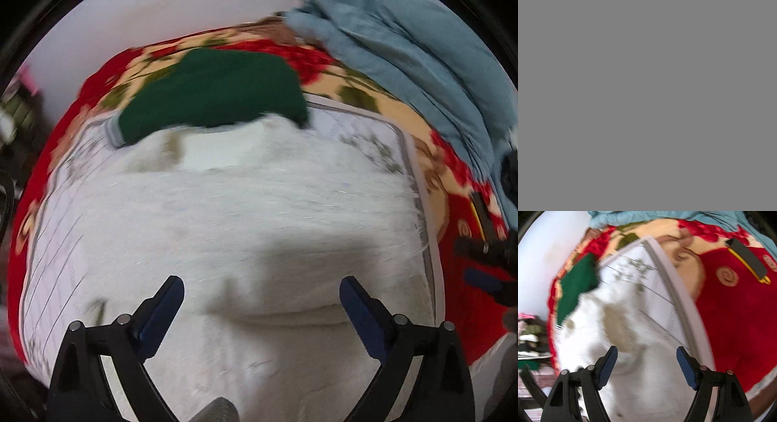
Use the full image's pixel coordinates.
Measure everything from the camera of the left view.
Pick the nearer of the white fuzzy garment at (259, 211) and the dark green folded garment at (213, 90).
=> The white fuzzy garment.
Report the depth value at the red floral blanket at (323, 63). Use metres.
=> 0.433 m.
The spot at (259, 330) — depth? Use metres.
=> 0.186 m.
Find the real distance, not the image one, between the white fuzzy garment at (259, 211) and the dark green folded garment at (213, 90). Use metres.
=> 0.234 m.
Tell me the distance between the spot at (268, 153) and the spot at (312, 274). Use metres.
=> 0.172 m.
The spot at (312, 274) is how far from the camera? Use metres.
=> 0.208 m.
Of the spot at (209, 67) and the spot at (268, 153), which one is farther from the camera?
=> The spot at (209, 67).
